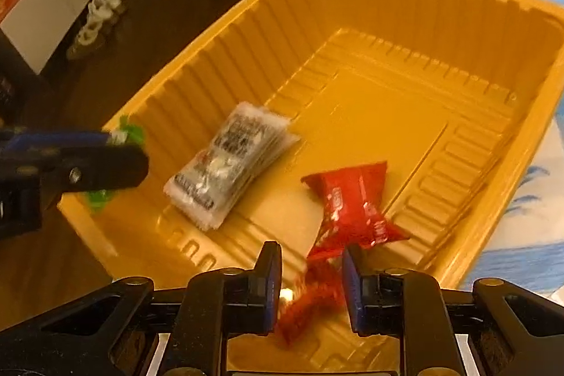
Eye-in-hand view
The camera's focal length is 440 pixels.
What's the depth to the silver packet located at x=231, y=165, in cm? approximately 26.1 centimetres
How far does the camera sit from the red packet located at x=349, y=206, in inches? approximately 8.5 inches
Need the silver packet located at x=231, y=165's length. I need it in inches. approximately 3.4 inches
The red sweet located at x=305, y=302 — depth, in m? approximately 0.205 metres
